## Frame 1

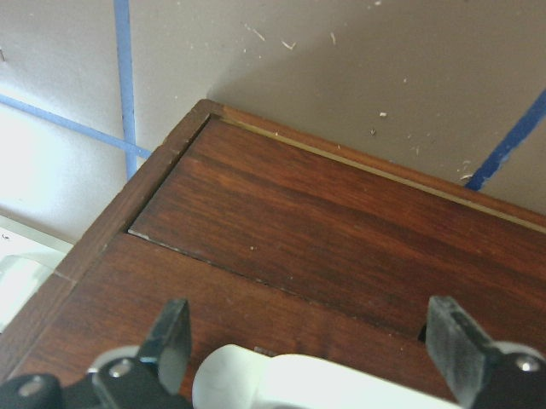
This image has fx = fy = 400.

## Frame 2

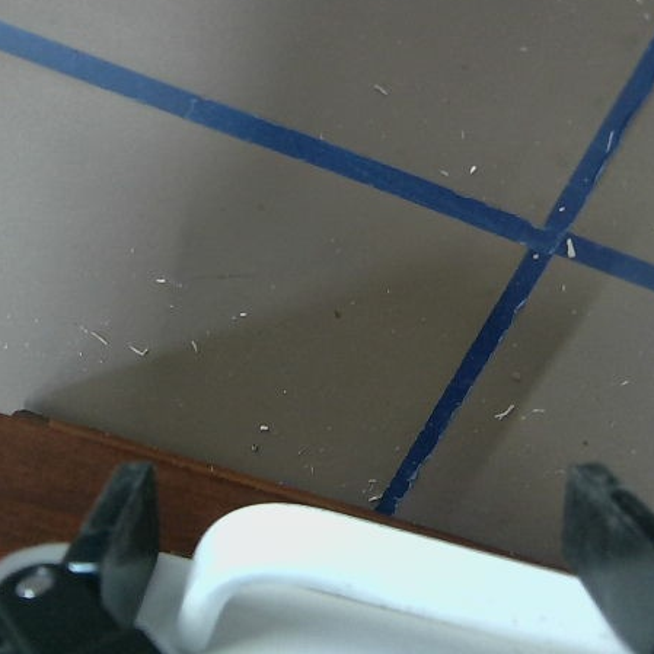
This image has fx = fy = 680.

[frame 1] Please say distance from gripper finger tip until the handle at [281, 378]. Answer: 32 millimeters
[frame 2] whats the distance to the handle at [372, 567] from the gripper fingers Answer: 55 millimeters
